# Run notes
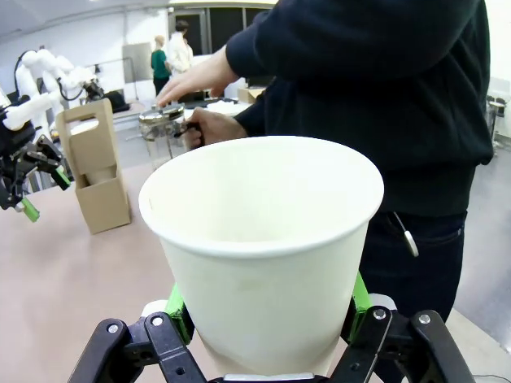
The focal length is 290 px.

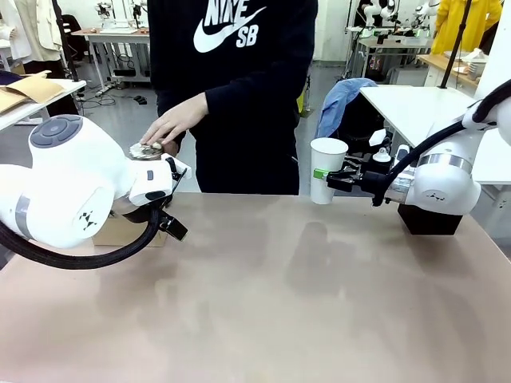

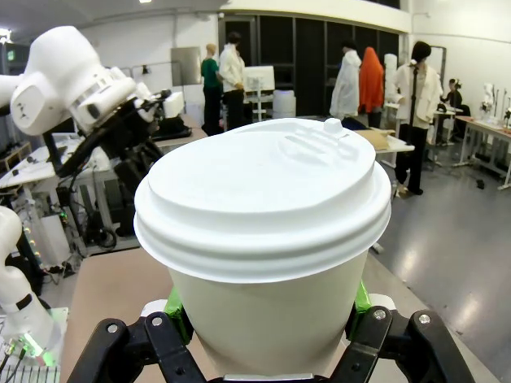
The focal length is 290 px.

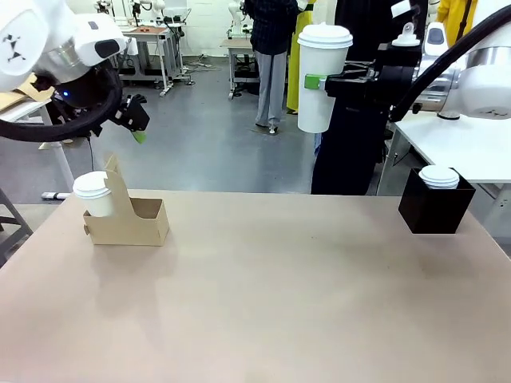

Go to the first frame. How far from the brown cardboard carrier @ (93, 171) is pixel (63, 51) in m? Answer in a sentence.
Between pixel (63, 51) and the brown cardboard carrier @ (93, 171), the distance is 6.08 metres.
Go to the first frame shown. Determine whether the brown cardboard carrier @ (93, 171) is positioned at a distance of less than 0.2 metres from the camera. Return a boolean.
False
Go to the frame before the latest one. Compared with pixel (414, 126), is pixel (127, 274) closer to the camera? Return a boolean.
True
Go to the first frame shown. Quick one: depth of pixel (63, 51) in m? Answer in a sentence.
The image puts pixel (63, 51) at a depth of 4.63 metres.
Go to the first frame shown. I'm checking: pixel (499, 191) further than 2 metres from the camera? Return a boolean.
True
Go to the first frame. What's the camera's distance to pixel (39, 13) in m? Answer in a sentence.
Measured from the camera, pixel (39, 13) is 3.52 metres away.
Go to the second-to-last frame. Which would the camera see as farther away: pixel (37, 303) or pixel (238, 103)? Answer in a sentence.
Of pixel (37, 303) and pixel (238, 103), the camera is farther from pixel (238, 103).
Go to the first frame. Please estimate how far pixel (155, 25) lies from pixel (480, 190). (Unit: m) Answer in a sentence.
distance from pixel (155, 25) to pixel (480, 190) is roughly 6.37 metres
